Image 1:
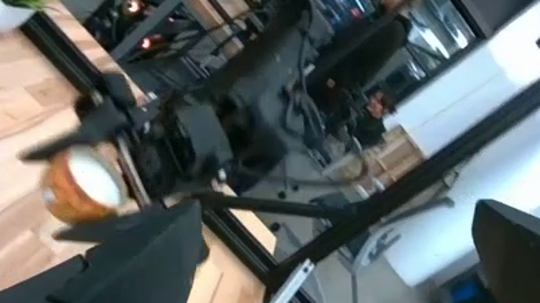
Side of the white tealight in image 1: left.
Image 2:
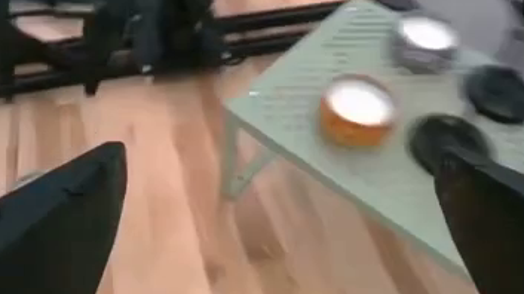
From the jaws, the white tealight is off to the right as seen in the photo.
